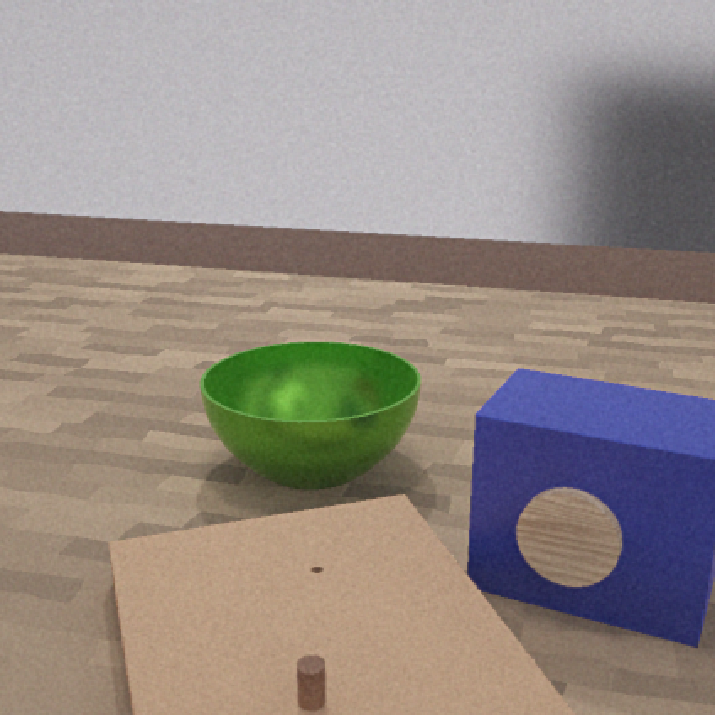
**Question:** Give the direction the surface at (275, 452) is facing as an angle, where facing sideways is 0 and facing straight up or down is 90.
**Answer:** 20°

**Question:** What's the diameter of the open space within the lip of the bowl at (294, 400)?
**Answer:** 11.7 centimetres

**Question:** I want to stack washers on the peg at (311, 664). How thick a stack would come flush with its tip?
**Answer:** 1.6 centimetres

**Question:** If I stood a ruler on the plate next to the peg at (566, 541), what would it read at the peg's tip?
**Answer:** 0.6 centimetres

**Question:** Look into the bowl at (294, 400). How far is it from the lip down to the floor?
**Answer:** 5.0 centimetres

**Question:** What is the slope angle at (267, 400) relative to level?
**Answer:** 58°

